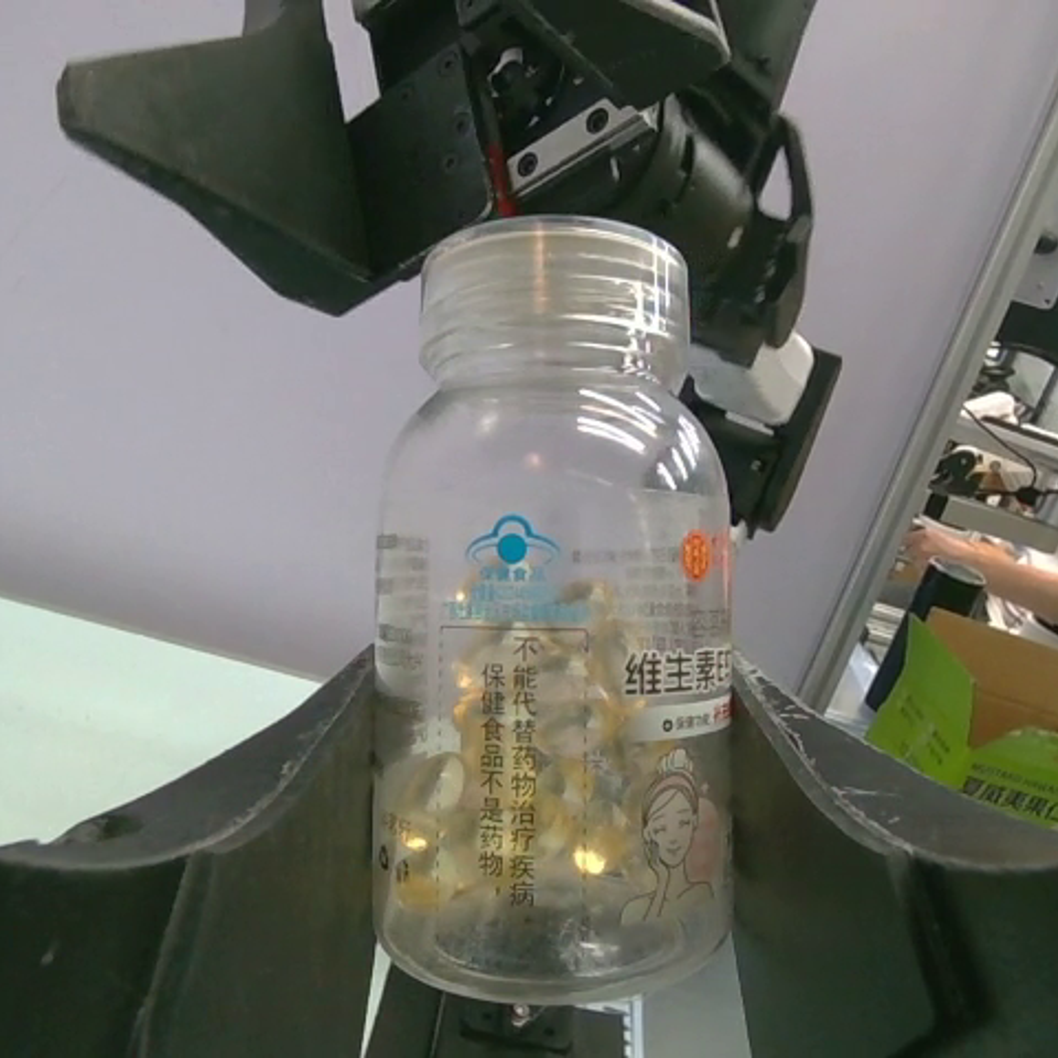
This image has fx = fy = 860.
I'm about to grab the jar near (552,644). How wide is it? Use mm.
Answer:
It measures about 48 millimeters.
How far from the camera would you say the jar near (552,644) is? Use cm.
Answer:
About 10.6 centimeters.
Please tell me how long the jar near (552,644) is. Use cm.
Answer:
About 9.8 centimeters, I think.
